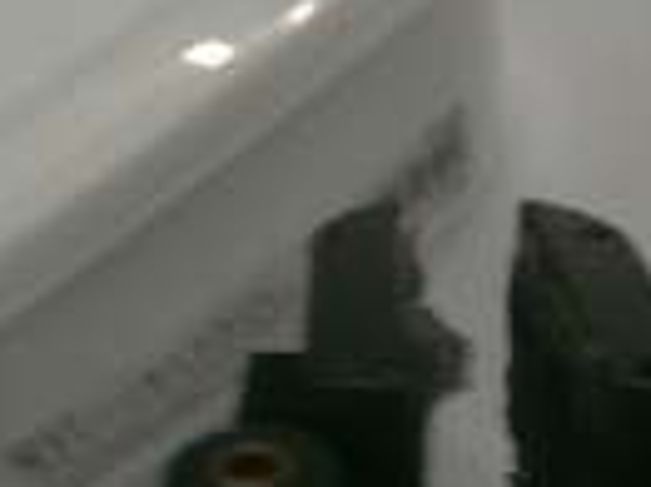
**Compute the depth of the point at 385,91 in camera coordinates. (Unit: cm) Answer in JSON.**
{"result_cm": 13.2}

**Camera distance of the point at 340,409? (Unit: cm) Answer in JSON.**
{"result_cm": 8.0}

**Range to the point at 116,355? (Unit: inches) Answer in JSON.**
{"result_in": 5.2}

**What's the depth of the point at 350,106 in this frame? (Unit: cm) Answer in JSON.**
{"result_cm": 12.9}

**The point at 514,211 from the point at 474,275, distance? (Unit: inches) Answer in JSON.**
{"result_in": 0.5}

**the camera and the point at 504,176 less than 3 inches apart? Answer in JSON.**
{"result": false}

